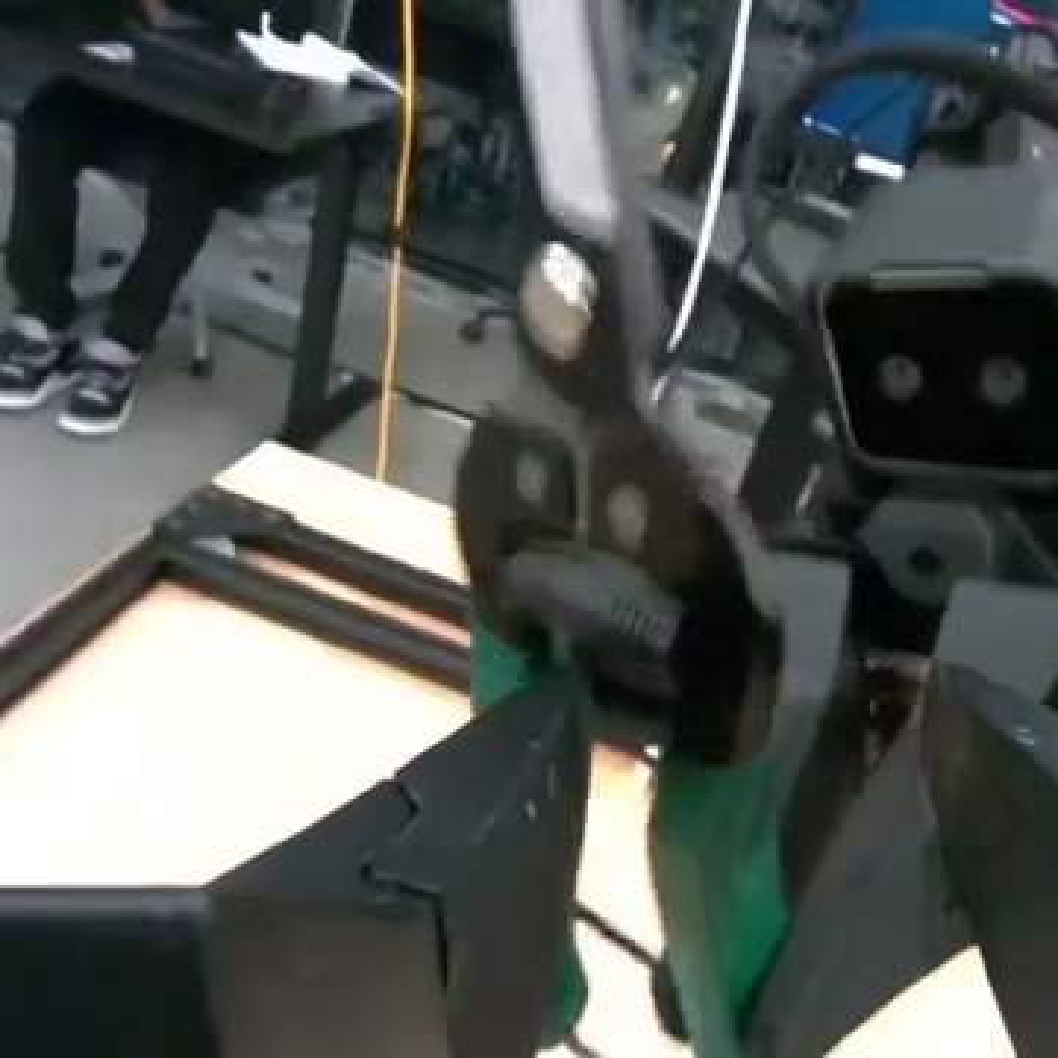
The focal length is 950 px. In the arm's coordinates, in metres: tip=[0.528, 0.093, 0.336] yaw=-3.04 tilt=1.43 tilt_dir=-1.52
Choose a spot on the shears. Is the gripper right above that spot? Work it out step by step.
Shears: at (612, 559)
Spot straight below the gripper: (725, 766)
Offset right in the image ~ -0.021 m
Offset up in the image ~ 0.001 m
Image right, in the arm's axes = (cos(yaw), sin(yaw)) = (cos(-3.04), sin(-3.04)) = (-0.995, -0.101)
Image up, in the arm's axes = (-sin(yaw), cos(yaw)) = (0.101, -0.995)
Move = offset right * image right + offset up * image up = -0.021 * (-0.995, -0.101) + 0.001 * (0.101, -0.995) = (0.021, 0.001) m
Goal = tip + move = (0.528, 0.093) + (0.021, 0.001) = (0.549, 0.094) m
Length of the move = sqrt(0.021**2 + 0.001**2) = 0.021 m
Lined up (within 0.02 m)? 0.021 >= 0.02, so no
